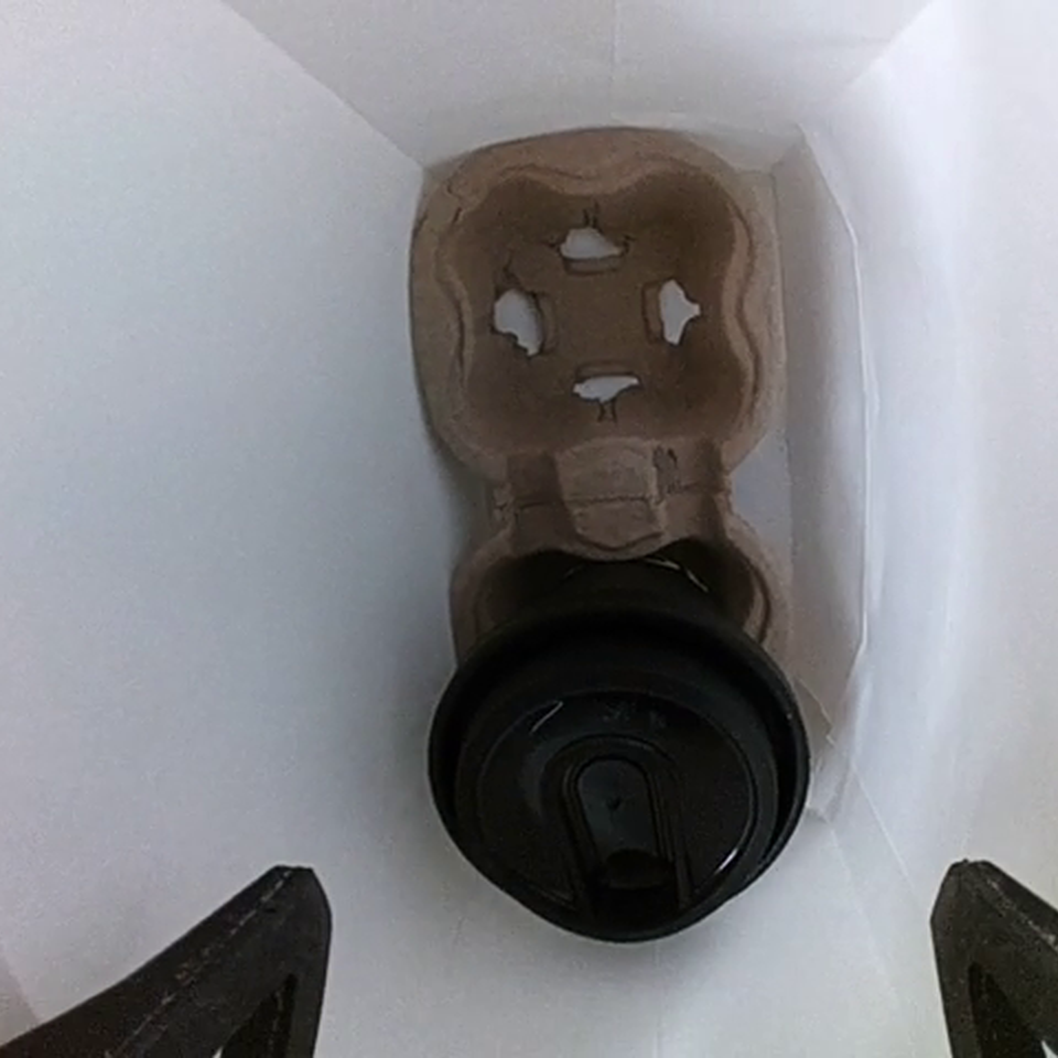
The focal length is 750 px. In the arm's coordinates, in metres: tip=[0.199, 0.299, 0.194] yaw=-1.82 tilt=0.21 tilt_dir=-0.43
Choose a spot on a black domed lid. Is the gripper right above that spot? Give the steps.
Black domed lid: pixel (620, 765)
Spot straight below the gripper: (618, 725)
Offset right in the picture ≈ 0.001 m
Offset up in the picture ≈ -0.010 m
Picture right, in the arm's axes = (cos(yaw), sin(yaw)) = (cos(-1.82), sin(-1.82)) = (-0.247, -0.969)
Picture up, in the arm's axes = (-sin(yaw), cos(yaw)) = (0.969, -0.247)
Move = offset right * picture right + offset up * picture up = 0.001 * (-0.247, -0.969) + (-0.010) * (0.969, -0.247) = (-0.010, 0.002) m
New position = tip + move = (0.199, 0.299) + (-0.010, 0.002) = (0.189, 0.301) m
Distance to move = sqrt((-0.010)^2 + 0.002^2) = 0.010 m
Lined up (within 0.02 m)? 0.010 < 0.02, so yes
